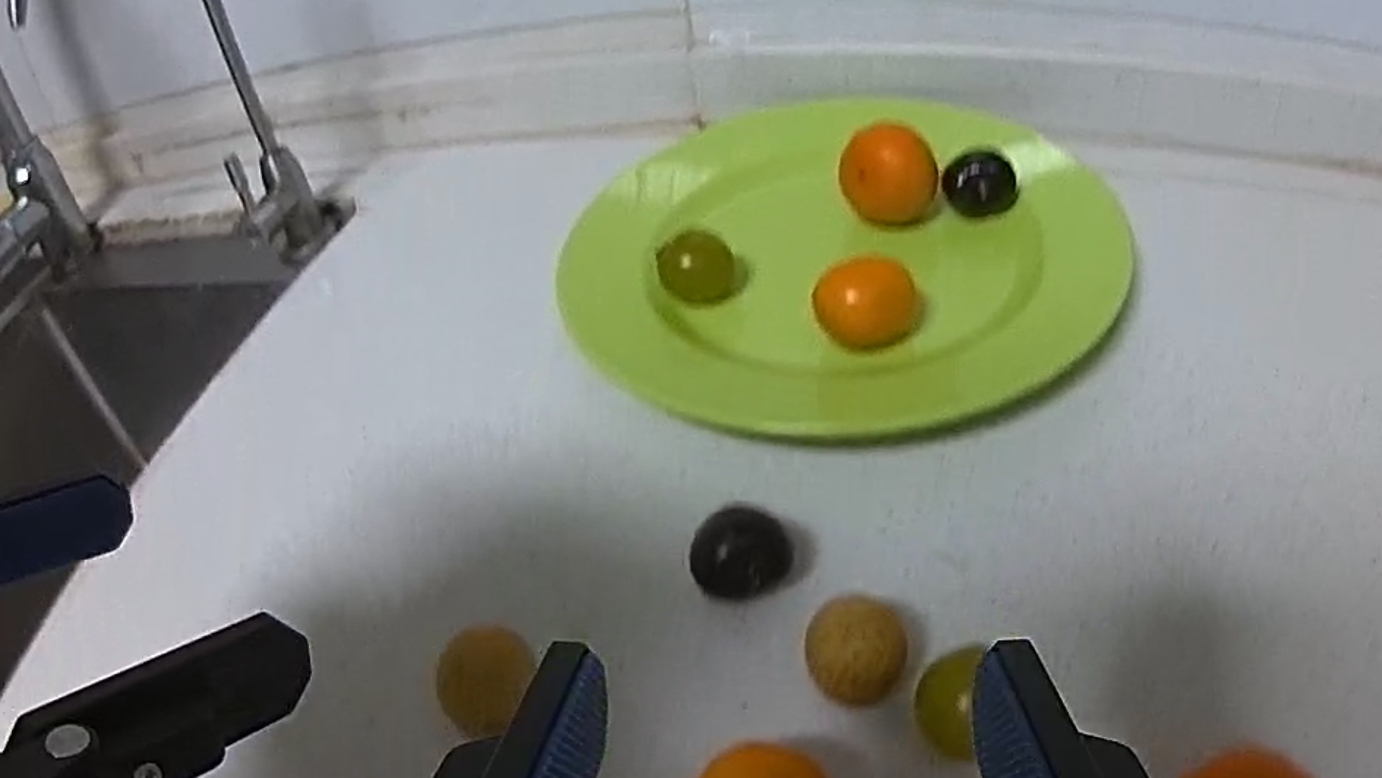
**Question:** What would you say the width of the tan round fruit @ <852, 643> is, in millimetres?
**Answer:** Just about 25 millimetres.

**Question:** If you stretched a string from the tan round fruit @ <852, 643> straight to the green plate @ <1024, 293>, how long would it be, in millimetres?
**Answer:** Roughly 158 millimetres in a straight line.

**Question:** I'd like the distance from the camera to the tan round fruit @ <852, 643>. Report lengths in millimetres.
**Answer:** I'd estimate 208 millimetres.

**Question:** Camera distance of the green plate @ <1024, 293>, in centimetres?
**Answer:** Approximately 31.2 centimetres.

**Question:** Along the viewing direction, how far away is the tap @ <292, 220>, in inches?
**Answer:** About 17.0 inches.

